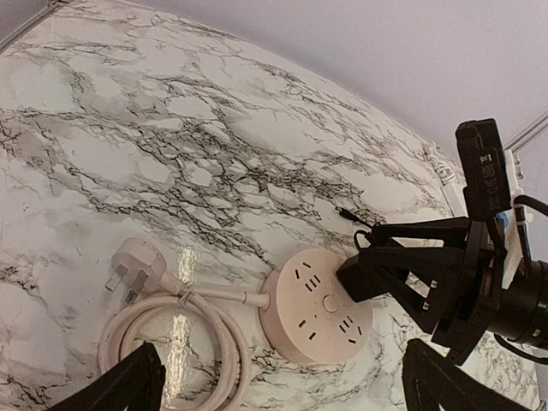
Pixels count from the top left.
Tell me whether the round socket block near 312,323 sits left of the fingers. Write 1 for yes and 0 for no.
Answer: 0
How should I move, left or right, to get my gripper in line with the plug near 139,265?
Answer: left
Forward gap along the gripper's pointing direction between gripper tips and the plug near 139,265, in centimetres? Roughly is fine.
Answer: 8
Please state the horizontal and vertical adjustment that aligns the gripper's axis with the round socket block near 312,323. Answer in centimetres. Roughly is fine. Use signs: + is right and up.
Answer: [2, -8]
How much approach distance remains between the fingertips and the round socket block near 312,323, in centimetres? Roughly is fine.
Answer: 9
